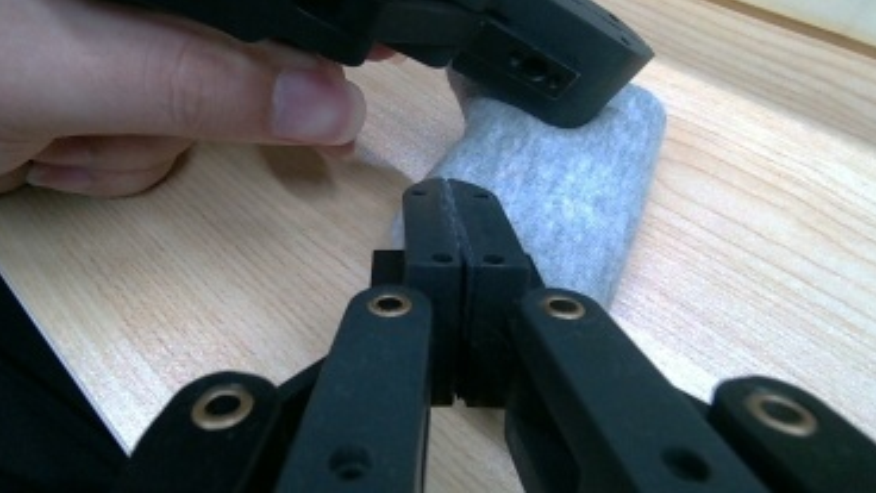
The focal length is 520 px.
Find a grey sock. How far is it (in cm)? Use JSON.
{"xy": [567, 177], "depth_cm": 11.2}
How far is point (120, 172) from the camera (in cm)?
13.5
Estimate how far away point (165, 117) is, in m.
0.093
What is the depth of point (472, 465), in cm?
10.1
